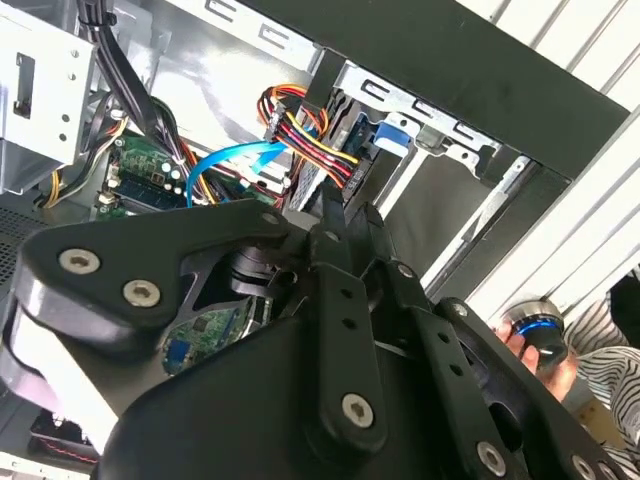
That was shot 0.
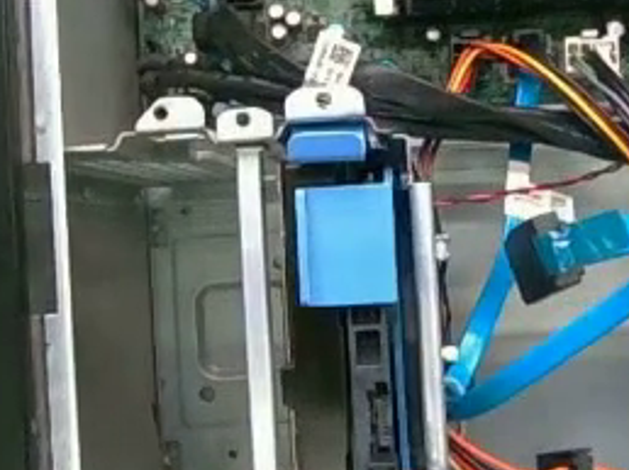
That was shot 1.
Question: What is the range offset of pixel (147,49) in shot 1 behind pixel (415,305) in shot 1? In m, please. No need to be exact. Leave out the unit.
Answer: 0.13

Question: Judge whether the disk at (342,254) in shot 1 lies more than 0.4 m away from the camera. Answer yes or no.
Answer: no

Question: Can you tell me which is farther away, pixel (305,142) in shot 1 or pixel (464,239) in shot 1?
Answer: pixel (464,239) in shot 1

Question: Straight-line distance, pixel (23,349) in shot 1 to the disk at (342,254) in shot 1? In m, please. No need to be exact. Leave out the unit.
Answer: 0.07

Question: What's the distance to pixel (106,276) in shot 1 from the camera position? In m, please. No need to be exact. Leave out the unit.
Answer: 0.31

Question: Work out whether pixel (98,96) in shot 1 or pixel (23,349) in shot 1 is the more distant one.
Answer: pixel (98,96) in shot 1

